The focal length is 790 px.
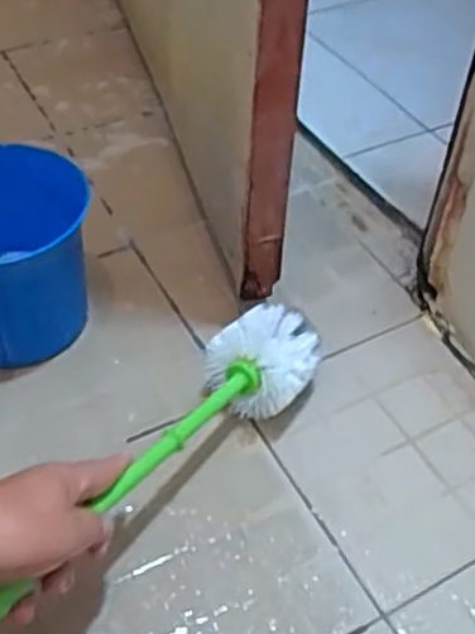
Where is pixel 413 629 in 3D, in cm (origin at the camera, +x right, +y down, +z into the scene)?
(11.5, 20.4, 52.5)

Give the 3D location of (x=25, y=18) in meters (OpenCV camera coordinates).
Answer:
(-0.287, -0.405, 1.063)

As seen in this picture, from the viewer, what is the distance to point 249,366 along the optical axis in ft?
1.947

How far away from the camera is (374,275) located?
75.9cm

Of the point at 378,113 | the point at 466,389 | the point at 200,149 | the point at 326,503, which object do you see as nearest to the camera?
the point at 326,503

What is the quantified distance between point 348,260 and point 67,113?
1.290 ft

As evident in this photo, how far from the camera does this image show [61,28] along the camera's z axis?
1037mm

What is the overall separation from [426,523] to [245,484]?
0.133m

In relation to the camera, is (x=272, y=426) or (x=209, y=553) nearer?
(x=209, y=553)

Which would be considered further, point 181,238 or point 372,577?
point 181,238

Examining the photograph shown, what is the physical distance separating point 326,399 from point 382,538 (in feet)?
0.408

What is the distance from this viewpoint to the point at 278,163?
1.907 feet

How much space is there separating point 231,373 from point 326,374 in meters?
0.107

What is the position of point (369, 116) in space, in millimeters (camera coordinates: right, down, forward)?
(156, -236, 926)

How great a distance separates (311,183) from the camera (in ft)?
2.802

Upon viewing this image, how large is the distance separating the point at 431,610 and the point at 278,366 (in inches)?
7.61

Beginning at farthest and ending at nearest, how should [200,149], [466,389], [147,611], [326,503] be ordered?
[200,149], [466,389], [326,503], [147,611]

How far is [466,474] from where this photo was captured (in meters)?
0.606

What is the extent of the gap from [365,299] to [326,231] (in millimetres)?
108

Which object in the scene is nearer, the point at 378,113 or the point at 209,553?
the point at 209,553

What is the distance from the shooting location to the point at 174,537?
1.826ft

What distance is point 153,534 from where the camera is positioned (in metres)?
0.558

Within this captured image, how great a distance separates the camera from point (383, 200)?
821 mm
